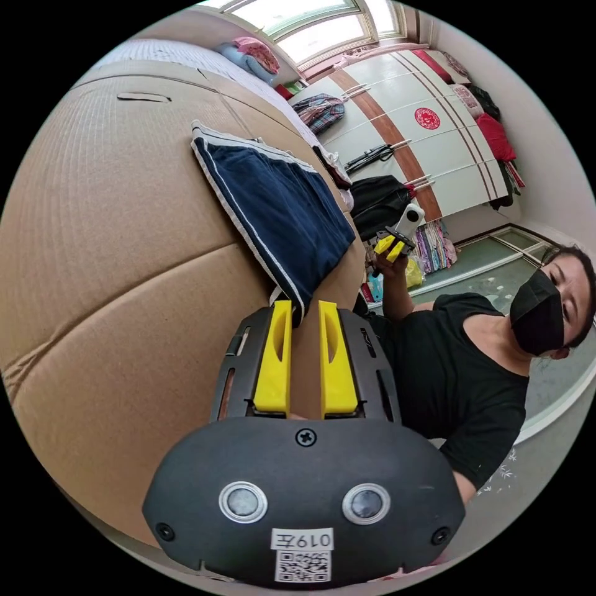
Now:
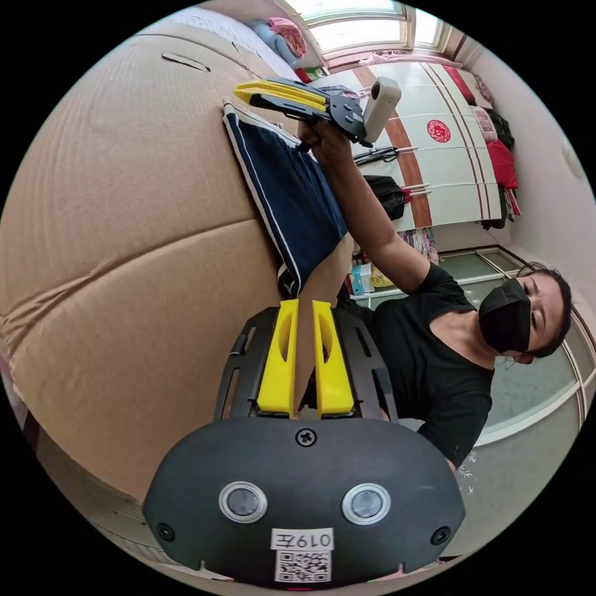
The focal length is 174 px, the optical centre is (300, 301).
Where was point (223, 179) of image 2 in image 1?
[199, 207]
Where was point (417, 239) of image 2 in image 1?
[430, 233]
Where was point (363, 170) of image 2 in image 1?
[362, 174]
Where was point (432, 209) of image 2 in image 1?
[438, 200]
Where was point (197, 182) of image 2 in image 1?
[170, 215]
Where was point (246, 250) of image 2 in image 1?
[230, 276]
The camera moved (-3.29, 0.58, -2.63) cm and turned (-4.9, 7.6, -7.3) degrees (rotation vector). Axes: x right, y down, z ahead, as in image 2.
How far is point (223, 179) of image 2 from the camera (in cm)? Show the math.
Match in image 1: (199, 207)
Lens distortion: too large to triangulate
Depth ≈ 17.3 cm
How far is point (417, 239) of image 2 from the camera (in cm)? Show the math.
Match in image 1: (430, 233)
Lens distortion: too large to triangulate
Depth ≈ 220.6 cm
